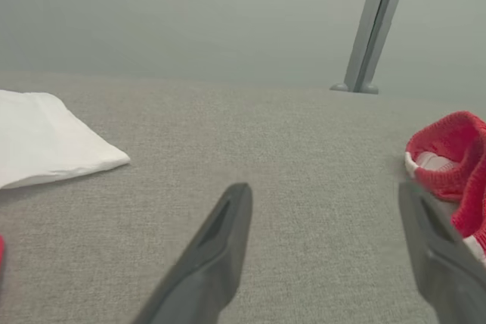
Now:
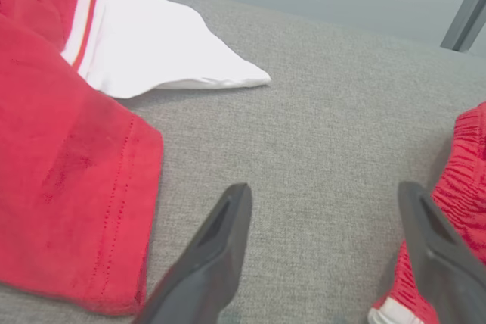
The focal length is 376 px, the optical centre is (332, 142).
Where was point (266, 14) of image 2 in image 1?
[141, 87]
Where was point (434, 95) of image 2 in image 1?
[307, 143]
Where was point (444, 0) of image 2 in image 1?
[338, 40]
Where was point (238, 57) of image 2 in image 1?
[99, 140]
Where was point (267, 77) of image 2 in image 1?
[125, 157]
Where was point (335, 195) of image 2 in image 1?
hidden
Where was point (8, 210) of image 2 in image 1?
out of view
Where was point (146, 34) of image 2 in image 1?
out of view
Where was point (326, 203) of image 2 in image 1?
hidden
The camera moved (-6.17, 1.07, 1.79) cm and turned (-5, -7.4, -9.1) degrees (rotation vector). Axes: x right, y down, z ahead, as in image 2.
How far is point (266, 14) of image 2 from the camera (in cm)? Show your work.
Same point in image 1: (141, 87)
Lens distortion: small
Without the rotation = (141, 87) rotated by (5, 7.4, 9.1) degrees = (208, 32)
Disparity in x = 208 - 266 = -58 px
Pixels from centre = 208 - 332 = -124 px
Depth = (focal length * move right - pixels from centre * move ahead) / disparity = (376 * (-6.17) - (-124) * 1.79) / (-58) = (-2319.92 - (-221.96)) / (-58) = -2097.96 / (-58) = 36.2 cm
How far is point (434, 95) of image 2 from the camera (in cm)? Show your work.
Same point in image 1: (307, 143)
Lens distortion: small
Without the rotation = (307, 143) rotated by (5, 7.4, 9.1) degrees = (358, 110)
Disparity in x = 358 - 434 = -76 px
Pixels from centre = 358 - 332 = 26 px
Depth = (focal length * move right - pixels from centre * move ahead) / disparity = (376 * (-6.17) - 26 * 1.79) / (-76) = (-2319.92 - 46.54) / (-76) = -2366.46 / (-76) = 31.1 cm
